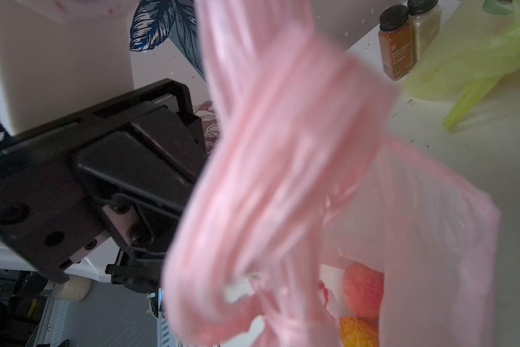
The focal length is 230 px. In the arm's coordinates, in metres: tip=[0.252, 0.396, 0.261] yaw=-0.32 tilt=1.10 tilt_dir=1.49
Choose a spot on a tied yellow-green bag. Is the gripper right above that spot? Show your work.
Tied yellow-green bag: at (510, 27)
Spot straight below the gripper: (369, 338)
Gap right in the picture ≈ 0.204 m
Gap up in the picture ≈ 0.240 m
Picture right, in the arm's axes = (cos(yaw), sin(yaw)) = (cos(-0.32), sin(-0.32)) = (0.949, -0.315)
Picture up, in the arm's axes = (-sin(yaw), cos(yaw)) = (0.315, 0.949)
Move = gap right × picture right + gap up × picture up = 0.204 × (0.949, -0.315) + 0.240 × (0.315, 0.949) = (0.269, 0.163) m
Target = tip + move = (0.252, 0.396) + (0.269, 0.163) = (0.521, 0.559) m
Length of the move = √(0.269² + 0.163²) = 0.315 m
Lined up (within 0.02 m)? 0.315 ≥ 0.02, so no
